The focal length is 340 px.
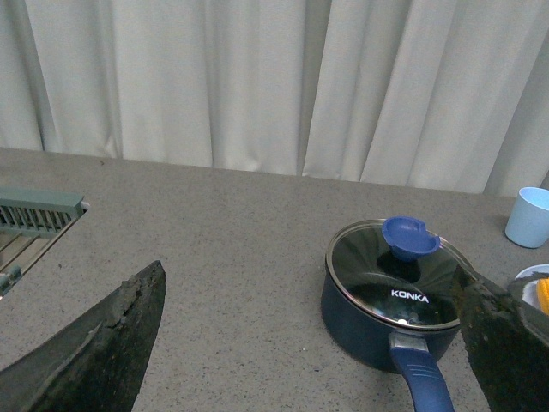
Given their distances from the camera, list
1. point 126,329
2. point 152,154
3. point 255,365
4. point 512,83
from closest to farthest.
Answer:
point 126,329
point 255,365
point 512,83
point 152,154

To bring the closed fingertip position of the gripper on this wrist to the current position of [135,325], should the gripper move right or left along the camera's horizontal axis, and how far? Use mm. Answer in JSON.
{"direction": "left", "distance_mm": 43}

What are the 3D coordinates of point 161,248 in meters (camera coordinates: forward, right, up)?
(0.514, -0.168, -0.056)

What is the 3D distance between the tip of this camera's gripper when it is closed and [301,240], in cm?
45.2

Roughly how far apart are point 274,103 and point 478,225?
44.2 centimetres

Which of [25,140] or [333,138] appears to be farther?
[25,140]

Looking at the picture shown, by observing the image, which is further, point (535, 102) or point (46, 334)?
point (535, 102)

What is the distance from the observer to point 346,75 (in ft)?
1.994

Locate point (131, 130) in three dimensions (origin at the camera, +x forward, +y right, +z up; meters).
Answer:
(0.715, -0.298, 0.169)

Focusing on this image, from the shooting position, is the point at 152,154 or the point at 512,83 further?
the point at 152,154

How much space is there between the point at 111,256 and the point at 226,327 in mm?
214

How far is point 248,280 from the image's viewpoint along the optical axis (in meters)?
0.469

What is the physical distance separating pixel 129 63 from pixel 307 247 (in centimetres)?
47.5

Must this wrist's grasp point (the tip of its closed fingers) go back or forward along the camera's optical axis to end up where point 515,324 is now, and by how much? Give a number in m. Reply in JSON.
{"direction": "back", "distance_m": 0.027}

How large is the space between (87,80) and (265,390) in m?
0.651

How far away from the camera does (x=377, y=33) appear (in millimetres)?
580

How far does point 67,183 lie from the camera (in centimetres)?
65.5

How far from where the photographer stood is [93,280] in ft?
1.494

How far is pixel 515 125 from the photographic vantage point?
26.09 inches

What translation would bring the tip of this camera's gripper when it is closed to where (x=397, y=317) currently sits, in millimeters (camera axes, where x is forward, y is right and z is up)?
(218, 106, -81)

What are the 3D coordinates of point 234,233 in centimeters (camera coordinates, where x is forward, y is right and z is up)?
(55.4, -6.3, -3.6)

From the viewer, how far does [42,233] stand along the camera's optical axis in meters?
0.602

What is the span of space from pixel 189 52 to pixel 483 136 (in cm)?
57.7

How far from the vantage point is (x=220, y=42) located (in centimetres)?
61.1

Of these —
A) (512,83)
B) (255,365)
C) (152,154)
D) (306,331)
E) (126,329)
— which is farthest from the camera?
(152,154)

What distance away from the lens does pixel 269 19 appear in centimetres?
57.3

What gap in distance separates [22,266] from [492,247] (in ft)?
2.497
